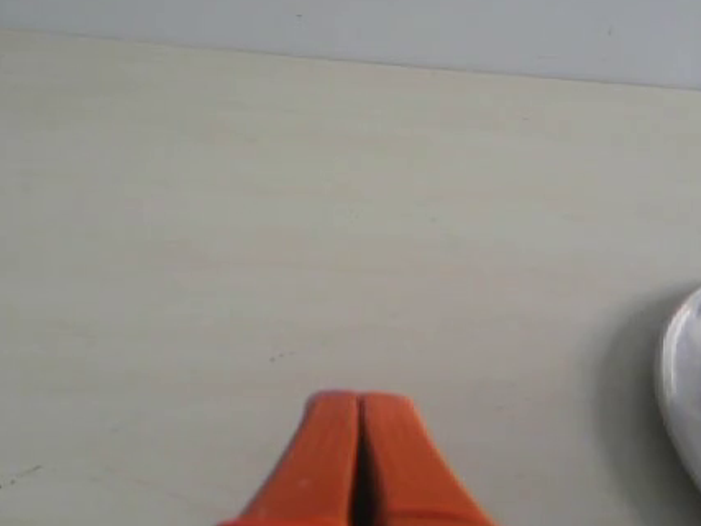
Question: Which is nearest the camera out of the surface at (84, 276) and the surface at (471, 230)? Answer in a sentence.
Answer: The nearer to the camera, of the surface at (84, 276) and the surface at (471, 230), is the surface at (84, 276).

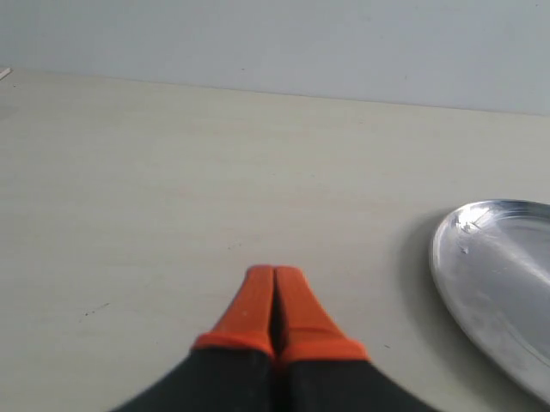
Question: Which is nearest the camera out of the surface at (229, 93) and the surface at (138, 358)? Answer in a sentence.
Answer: The nearer to the camera, of the surface at (229, 93) and the surface at (138, 358), is the surface at (138, 358).

